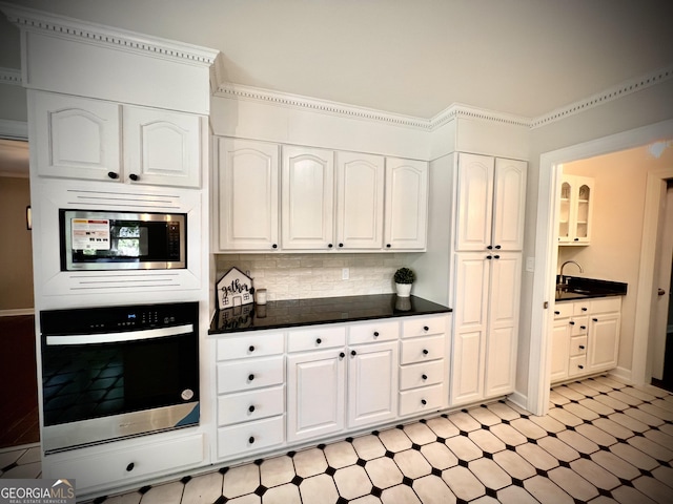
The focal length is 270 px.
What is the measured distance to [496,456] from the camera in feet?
6.29

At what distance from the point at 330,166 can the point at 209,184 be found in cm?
95

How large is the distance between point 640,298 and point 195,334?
4.36 m

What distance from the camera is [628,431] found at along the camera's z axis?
2.17m

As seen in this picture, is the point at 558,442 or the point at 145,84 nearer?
the point at 145,84

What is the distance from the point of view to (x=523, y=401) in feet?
8.12

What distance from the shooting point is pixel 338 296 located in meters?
2.63

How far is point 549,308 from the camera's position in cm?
235

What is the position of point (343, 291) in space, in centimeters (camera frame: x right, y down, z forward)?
(7, 39, 266)

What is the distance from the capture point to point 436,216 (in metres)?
2.42

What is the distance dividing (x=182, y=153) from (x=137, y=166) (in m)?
0.25

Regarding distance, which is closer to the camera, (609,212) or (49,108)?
(49,108)

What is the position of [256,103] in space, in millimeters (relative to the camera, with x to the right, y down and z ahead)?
(-602, -1113, 1995)

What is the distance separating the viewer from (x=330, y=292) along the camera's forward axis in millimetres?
2613

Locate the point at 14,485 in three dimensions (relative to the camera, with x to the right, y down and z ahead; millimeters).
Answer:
(-1630, 1183, 1349)

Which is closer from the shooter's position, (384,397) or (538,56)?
(538,56)

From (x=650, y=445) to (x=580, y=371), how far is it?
92cm

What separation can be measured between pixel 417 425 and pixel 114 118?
3.00m

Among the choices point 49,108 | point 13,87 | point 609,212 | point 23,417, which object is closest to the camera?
point 49,108

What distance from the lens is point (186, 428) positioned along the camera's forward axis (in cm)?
164

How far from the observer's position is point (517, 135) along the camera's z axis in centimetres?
241

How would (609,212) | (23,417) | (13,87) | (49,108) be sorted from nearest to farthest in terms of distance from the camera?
(49,108)
(13,87)
(23,417)
(609,212)

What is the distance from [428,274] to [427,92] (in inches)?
59.9
